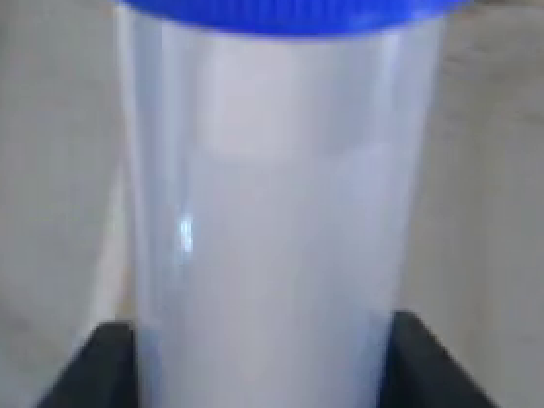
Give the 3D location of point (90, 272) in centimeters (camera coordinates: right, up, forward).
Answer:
(-6.7, -2.5, 35.9)

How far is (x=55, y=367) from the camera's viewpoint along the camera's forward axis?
1.202ft

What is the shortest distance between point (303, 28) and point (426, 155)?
9.58 inches

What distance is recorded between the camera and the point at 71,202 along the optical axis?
35.9cm

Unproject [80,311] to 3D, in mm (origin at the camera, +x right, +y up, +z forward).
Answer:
(-71, -40, 361)

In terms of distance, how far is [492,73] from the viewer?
300mm

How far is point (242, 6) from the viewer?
0.230 feet

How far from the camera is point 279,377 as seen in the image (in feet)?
0.32

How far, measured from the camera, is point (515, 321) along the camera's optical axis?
304 mm

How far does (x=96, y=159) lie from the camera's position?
35.4cm

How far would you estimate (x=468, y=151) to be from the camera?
1.000 feet

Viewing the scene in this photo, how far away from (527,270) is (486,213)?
21 mm

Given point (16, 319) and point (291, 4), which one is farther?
point (16, 319)

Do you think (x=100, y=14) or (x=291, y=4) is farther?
(x=100, y=14)

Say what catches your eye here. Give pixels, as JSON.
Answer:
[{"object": "blue-capped tube", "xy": [277, 213]}]

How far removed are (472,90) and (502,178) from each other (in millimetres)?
29

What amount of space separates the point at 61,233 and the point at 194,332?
0.28 metres
